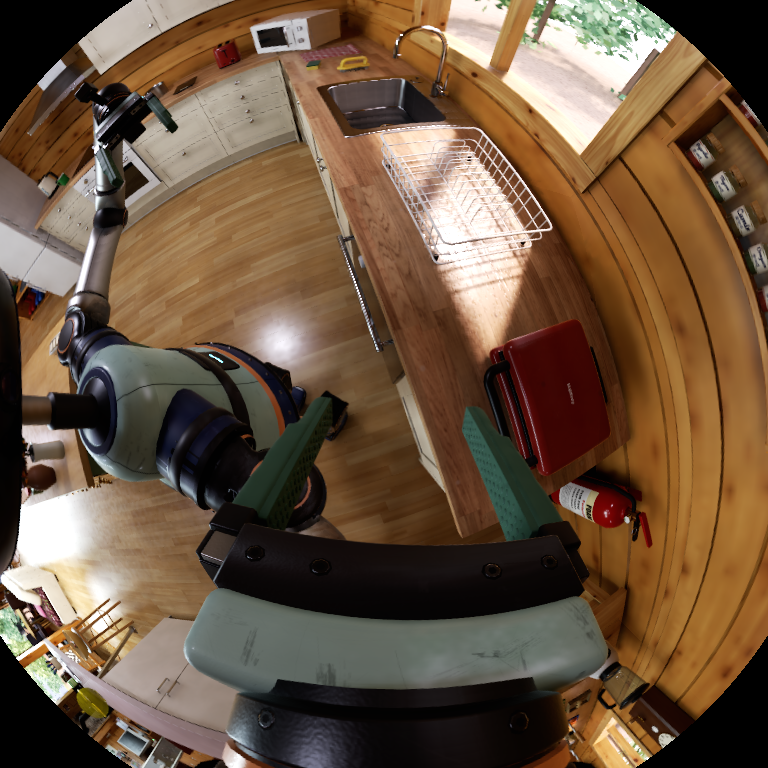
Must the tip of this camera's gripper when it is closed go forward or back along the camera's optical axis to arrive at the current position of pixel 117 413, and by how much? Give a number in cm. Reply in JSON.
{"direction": "forward", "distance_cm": 2.4}

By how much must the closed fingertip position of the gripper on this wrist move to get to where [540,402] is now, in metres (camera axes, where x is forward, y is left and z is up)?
(0.321, -0.301, -0.018)

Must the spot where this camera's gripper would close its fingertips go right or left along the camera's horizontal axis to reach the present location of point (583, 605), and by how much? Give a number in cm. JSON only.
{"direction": "right", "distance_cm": 3.3}

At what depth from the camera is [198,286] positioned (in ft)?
5.001

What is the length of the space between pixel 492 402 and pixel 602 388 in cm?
31.5

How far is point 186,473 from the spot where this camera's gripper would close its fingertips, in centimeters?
22.7

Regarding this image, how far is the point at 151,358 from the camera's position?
0.251 m

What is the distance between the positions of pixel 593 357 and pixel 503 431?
307mm

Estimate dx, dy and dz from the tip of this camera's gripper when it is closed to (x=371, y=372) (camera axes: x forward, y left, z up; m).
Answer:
(1.350, 0.078, 0.082)

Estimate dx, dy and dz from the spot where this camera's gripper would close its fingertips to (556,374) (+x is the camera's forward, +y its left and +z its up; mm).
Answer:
(327, -346, 38)

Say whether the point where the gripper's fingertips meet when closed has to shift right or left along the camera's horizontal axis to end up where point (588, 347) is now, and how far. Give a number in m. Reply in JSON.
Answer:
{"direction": "right", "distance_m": 0.453}

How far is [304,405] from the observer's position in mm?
1491

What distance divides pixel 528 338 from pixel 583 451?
28.1cm

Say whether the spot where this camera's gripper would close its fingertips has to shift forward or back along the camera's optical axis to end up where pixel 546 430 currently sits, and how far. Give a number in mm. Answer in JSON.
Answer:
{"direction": "forward", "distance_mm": 317}

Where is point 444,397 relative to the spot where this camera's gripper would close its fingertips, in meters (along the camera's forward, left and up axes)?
(0.436, -0.125, -0.011)

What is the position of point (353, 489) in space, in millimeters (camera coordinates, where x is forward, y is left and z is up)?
(1464, 170, -590)

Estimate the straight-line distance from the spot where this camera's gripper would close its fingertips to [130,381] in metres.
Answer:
0.281

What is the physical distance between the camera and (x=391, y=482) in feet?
4.837

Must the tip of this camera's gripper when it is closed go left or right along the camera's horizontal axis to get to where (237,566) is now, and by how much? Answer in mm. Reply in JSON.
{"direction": "left", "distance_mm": 40}

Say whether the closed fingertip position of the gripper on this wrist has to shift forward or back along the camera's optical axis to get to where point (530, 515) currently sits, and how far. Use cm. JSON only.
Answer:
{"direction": "back", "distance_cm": 9.1}
